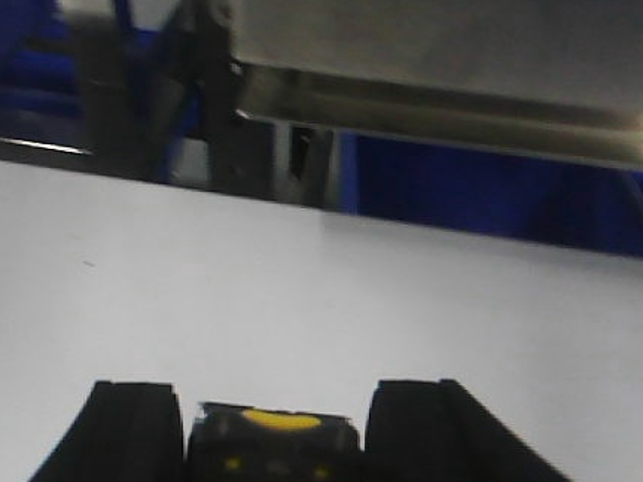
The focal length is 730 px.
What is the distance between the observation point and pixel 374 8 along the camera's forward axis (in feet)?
1.140

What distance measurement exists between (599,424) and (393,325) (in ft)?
0.366

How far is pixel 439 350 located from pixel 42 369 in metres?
0.206

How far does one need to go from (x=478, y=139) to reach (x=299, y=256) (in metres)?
0.120

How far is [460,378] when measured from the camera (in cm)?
38.7

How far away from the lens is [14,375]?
1.183 feet

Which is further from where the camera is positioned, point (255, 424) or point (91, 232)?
point (91, 232)

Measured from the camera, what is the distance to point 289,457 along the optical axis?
10.4cm

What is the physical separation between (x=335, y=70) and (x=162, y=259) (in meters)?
0.146

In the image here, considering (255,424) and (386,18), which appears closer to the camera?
(255,424)

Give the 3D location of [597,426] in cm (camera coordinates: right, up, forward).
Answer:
(13.7, -9.2, 37.8)

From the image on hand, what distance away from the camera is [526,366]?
1.301 feet

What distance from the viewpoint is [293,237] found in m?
0.442

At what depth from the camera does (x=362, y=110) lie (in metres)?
0.403

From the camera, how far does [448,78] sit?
0.367m

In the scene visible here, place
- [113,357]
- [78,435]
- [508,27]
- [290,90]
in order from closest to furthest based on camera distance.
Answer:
[78,435] → [508,27] → [113,357] → [290,90]

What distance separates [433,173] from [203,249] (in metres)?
0.642

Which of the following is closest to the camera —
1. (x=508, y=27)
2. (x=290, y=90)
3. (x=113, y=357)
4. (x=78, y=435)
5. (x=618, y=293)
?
(x=78, y=435)

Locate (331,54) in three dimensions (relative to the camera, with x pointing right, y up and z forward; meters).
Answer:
(0.005, 0.092, 0.364)

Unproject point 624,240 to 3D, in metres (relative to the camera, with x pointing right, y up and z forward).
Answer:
(0.362, 0.001, 0.913)

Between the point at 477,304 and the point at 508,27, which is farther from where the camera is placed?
the point at 477,304

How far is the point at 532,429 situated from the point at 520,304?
0.078 m

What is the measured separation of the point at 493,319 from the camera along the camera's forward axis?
416 mm
